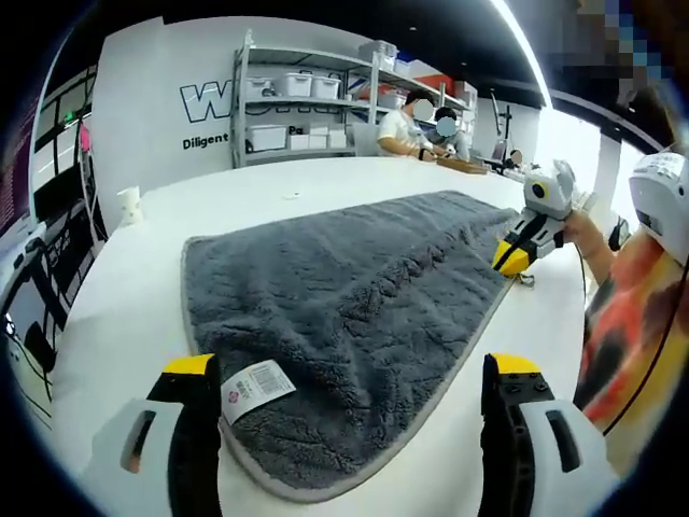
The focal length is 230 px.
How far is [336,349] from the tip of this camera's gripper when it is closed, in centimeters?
4.4

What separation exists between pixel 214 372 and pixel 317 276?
0.522 ft

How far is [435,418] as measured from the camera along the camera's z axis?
0.376 feet

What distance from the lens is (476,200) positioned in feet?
1.88

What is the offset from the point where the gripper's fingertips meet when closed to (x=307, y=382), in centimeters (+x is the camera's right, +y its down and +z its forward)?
(-2.5, 3.4, 1.2)

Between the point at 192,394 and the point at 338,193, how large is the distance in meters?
0.52

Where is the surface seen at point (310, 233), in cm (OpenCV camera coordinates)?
(-5.5, -3.6, 32.5)

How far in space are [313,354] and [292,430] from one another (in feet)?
0.20

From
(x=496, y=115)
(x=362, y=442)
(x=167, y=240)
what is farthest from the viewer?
(x=496, y=115)

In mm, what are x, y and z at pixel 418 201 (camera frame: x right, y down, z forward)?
(157, -127, 488)

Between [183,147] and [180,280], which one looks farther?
[183,147]

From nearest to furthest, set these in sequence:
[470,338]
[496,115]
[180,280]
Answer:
[470,338], [180,280], [496,115]

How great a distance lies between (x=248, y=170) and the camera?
843 mm

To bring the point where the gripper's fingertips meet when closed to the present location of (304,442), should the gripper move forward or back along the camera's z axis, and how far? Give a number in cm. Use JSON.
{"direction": "back", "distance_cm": 2.5}

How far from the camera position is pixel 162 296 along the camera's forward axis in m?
0.19

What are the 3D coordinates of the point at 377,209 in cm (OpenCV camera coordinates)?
(5.4, -9.2, 42.2)

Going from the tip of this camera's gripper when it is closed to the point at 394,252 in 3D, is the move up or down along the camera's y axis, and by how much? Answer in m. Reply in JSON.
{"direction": "up", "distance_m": 0.058}

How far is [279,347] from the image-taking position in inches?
6.28

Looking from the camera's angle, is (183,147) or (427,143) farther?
(183,147)

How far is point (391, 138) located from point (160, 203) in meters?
1.51

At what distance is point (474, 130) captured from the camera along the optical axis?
415.9 centimetres

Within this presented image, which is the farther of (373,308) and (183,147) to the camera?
(183,147)

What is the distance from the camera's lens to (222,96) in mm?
1751

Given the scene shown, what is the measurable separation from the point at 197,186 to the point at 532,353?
914 millimetres

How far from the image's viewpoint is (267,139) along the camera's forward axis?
2.04m

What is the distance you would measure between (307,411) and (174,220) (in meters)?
0.47

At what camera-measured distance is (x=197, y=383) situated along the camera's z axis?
71 millimetres
